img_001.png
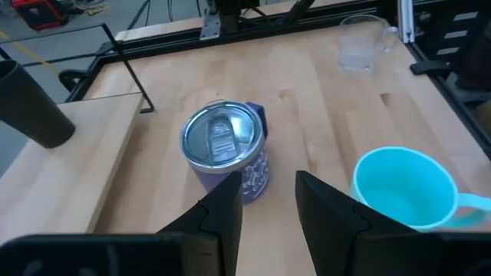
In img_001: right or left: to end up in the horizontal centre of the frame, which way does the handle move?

left

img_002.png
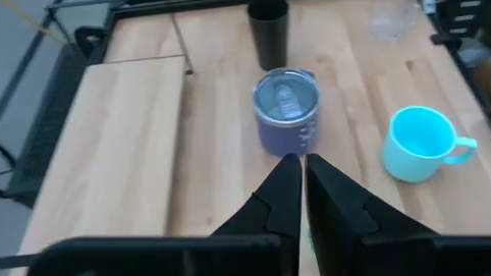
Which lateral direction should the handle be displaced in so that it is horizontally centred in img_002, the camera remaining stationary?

left

